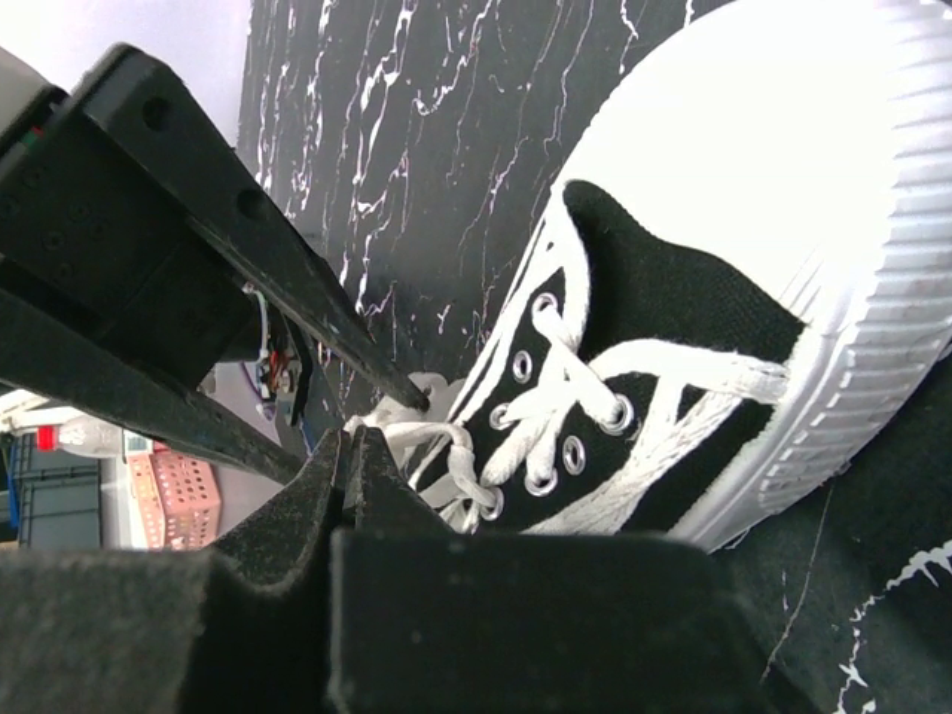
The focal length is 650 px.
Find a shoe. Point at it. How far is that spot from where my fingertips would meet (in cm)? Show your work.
Where the fingertips would meet: at (352, 440), depth ~ 14.9 cm
Shoe: at (759, 252), depth ~ 11.2 cm
Ahead = object depth - fingertip depth = 11.2 - 14.9 = -3.7 cm
Right of the fingertips ~ 7.3 cm
Down from the fingertips ~ -3.7 cm
Distance = sqrt(ahead**2 + right**2 + down**2) = sqrt((-3.7)**2 + 7.3**2 + (-3.7)**2) = 9.0 cm
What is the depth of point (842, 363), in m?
0.111
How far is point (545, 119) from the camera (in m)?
0.229
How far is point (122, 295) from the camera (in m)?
0.180
